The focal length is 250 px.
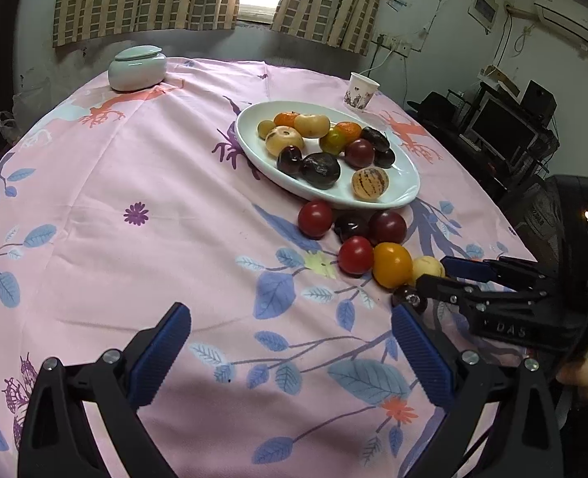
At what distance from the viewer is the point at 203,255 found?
0.622ft

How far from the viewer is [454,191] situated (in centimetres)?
37.4

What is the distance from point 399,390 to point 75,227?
30.3cm

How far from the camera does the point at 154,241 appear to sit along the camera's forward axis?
0.608 ft

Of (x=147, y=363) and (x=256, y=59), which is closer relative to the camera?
(x=147, y=363)

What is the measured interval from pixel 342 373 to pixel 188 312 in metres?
0.112

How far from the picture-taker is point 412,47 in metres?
0.987

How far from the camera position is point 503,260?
0.580ft

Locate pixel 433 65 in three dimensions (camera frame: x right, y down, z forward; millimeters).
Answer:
(837, -1022, 1061)

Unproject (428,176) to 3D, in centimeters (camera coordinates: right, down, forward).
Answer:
(23.3, -10.6, 38.4)

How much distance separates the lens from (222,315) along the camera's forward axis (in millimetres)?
162

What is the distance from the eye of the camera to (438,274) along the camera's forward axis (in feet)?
0.646

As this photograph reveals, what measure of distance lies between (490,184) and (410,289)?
1.024m

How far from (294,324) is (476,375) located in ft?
0.427

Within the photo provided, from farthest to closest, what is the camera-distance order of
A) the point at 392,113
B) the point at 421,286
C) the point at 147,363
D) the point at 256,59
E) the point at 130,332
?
the point at 256,59, the point at 392,113, the point at 421,286, the point at 130,332, the point at 147,363

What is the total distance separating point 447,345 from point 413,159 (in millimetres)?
419

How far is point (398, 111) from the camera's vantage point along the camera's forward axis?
23.26 inches

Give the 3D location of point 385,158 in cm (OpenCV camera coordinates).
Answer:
(13.5, -11.7, 33.9)

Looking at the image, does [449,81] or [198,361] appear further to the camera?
[449,81]

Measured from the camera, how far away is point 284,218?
9.41 inches

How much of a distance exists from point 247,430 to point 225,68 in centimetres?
70.8

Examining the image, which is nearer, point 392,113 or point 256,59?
point 392,113

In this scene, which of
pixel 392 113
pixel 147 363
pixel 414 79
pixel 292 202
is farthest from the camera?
pixel 414 79
